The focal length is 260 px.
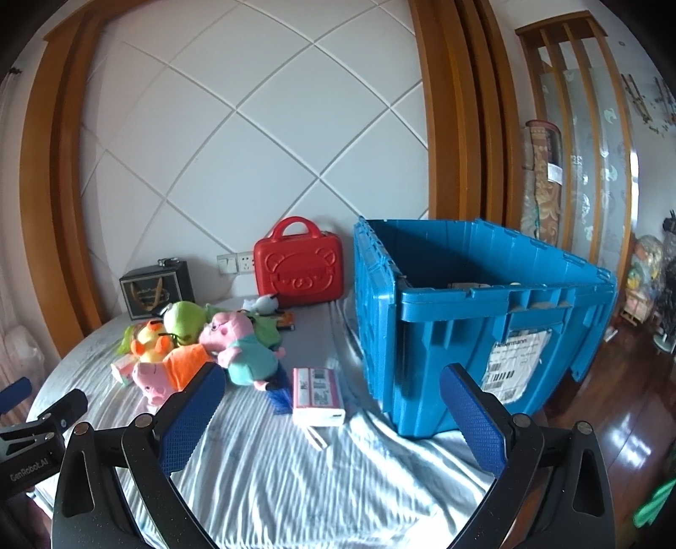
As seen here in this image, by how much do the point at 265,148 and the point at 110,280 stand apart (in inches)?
34.05

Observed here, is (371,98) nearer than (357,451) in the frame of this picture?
No

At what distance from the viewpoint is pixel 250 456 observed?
352mm

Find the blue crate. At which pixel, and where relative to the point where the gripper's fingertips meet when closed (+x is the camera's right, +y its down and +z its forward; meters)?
(478, 321), offset (0.163, 0.001, 0.132)

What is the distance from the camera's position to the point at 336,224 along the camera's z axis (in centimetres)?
96.1

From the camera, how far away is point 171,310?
519 millimetres

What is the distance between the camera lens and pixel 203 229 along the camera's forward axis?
0.865 m

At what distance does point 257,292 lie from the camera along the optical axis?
3.262 feet

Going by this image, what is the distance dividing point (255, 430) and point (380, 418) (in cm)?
22.7

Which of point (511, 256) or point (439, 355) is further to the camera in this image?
point (511, 256)

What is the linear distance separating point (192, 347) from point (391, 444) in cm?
42.2

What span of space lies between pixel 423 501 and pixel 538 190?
4.468 ft

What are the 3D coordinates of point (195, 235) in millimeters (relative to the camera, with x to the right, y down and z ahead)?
(-513, -200, 865)

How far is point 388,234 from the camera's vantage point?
2.487 feet

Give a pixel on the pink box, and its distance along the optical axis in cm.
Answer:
(317, 395), 42.5 cm

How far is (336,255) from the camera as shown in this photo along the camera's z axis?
83.2 cm

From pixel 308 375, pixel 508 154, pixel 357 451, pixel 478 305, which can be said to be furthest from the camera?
pixel 508 154

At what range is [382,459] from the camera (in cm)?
34.0

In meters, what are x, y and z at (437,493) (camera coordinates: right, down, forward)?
(0.149, 0.294, 0.265)
